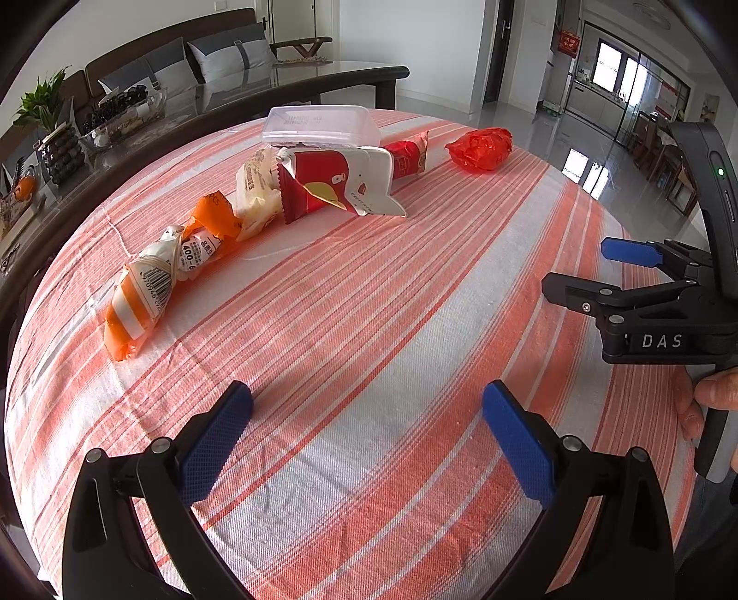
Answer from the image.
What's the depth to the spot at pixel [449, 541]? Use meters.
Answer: ~0.077 m
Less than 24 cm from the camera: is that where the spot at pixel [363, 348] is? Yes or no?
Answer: Yes
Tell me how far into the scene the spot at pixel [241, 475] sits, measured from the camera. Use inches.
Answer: ~3.6 in
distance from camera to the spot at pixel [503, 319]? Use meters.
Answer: ~0.138 m
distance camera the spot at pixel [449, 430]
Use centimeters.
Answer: ~10.5 cm
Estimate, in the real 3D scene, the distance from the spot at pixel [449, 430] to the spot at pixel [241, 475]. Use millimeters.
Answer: ~87 mm
